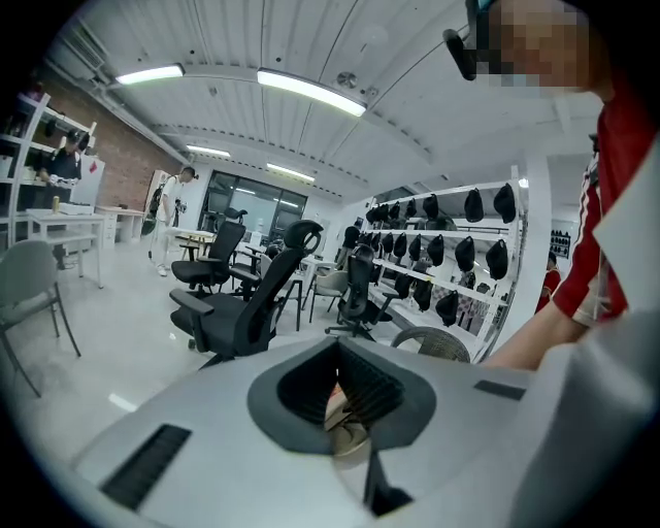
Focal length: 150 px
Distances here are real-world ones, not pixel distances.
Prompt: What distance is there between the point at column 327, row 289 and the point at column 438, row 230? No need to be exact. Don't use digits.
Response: One hundred forty-four centimetres.

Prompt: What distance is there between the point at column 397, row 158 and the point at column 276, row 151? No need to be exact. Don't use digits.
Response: Two hundred fifty-two centimetres.

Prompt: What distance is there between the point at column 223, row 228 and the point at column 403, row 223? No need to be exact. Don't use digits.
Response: Two hundred twenty-seven centimetres.

